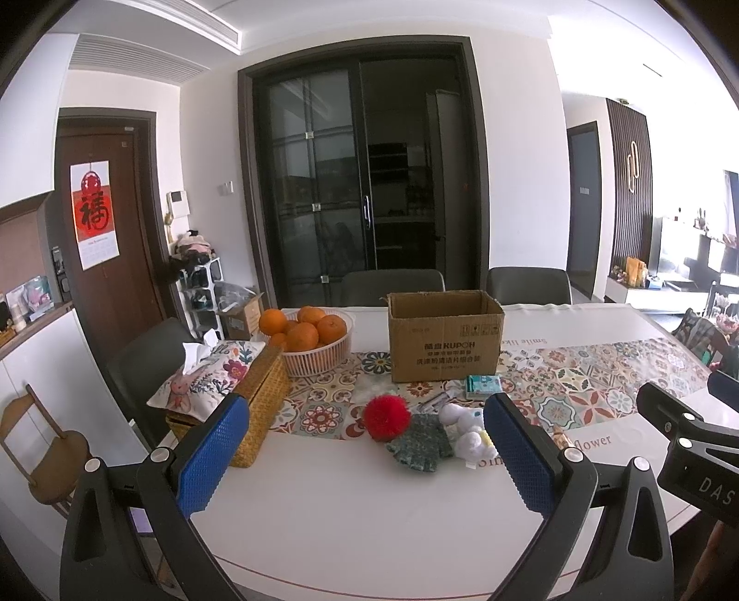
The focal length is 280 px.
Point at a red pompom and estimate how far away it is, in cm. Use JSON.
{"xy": [387, 417], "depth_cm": 41.8}
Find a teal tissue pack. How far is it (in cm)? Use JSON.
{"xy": [484, 386], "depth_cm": 50.5}
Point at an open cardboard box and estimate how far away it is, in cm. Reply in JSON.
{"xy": [444, 335], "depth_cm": 53.1}
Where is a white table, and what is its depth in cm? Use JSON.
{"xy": [351, 518], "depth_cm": 31.3}
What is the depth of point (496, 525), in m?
0.269
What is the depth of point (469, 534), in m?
0.267
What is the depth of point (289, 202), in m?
1.774
